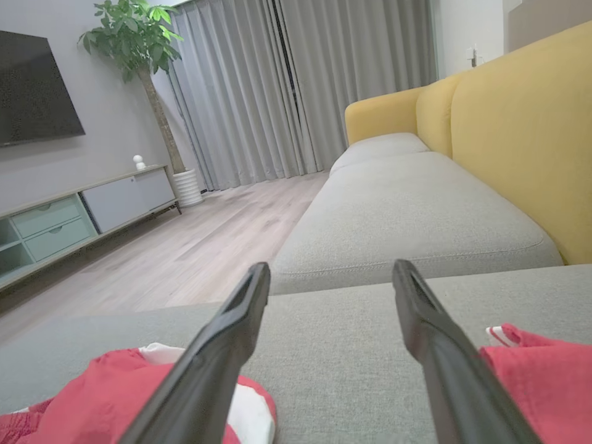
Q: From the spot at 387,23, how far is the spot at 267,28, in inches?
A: 49 inches.
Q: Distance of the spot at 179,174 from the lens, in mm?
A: 3304 millimetres.
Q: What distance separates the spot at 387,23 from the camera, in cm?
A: 312 centimetres.
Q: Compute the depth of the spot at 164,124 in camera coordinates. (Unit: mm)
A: 3296 millimetres.
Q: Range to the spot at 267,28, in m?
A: 3.42 metres.
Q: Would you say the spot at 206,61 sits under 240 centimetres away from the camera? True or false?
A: False.
